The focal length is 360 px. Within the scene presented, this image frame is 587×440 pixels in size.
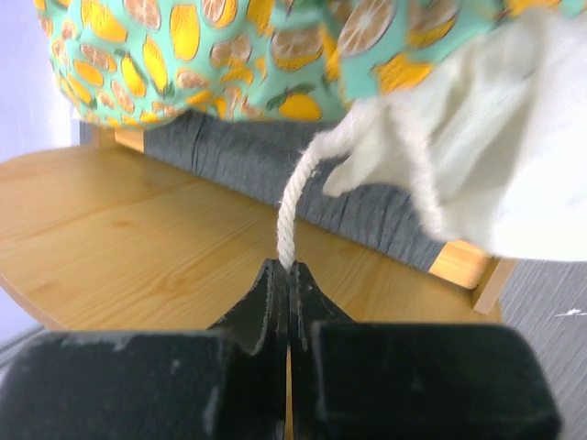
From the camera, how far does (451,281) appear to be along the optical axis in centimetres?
26.0

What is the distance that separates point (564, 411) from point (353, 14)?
0.408m

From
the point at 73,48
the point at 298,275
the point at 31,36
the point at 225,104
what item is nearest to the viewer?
the point at 298,275

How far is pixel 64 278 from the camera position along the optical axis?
18.1cm

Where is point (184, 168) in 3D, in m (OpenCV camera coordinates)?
(-0.099, -0.049, 0.326)

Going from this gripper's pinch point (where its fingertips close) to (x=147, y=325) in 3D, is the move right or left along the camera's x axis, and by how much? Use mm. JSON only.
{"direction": "left", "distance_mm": 65}

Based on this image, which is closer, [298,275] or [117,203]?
[298,275]

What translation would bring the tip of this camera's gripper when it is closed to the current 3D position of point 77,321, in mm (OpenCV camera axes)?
(-94, 26, 10)

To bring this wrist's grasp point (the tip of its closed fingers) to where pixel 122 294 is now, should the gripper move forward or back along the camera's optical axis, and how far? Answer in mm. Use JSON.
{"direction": "forward", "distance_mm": 31}

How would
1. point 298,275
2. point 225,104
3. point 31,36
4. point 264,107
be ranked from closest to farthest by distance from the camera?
point 298,275 < point 264,107 < point 225,104 < point 31,36

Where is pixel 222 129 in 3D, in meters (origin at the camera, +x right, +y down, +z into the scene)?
(-0.061, -0.078, 0.304)

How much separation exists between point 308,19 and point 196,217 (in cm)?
18.3

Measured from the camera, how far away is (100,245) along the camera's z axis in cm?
21.1

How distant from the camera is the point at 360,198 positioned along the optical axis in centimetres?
26.8

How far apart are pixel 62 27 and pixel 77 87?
3.8cm

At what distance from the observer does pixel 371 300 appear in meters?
0.231

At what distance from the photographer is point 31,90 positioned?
437 mm

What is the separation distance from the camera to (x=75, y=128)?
1.604 feet

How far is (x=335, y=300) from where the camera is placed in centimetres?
22.3

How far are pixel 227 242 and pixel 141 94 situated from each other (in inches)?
4.11

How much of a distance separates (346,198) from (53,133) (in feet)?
1.415

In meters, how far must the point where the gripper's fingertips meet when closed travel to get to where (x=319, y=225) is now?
0.143

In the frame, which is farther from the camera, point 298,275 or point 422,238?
point 422,238

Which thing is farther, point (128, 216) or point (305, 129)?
point (305, 129)

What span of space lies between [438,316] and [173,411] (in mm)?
228

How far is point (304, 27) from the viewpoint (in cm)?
11.6

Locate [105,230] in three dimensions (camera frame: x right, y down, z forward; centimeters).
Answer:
(-11.9, 0.5, 22.5)
